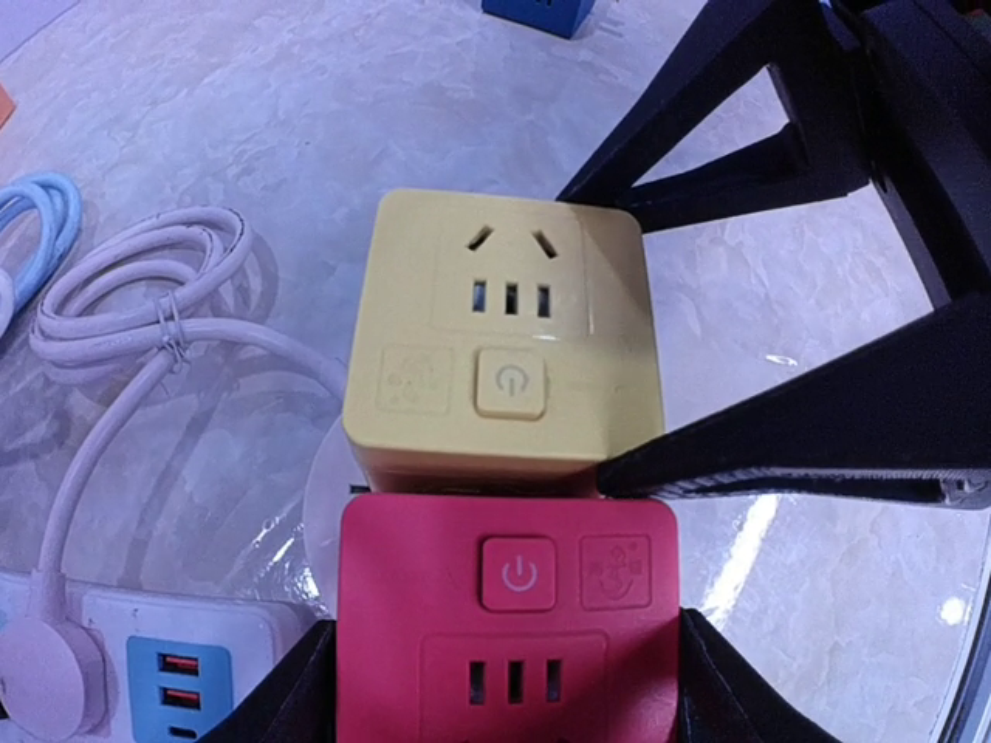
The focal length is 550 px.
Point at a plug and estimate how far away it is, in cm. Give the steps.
Pixel: (504, 356)
Edges: (355, 341), (654, 341)
Size in pixels = 654 - 355 = 299 px
Actual size ~ 5.8 cm
Distance from the camera = focal length * actual size / size in pixels = 550 * 5.8 / 299 = 10.7 cm
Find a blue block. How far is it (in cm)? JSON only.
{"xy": [562, 22], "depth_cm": 27.1}
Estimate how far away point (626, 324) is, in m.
0.107
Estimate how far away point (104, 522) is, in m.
0.155
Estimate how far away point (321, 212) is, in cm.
21.3
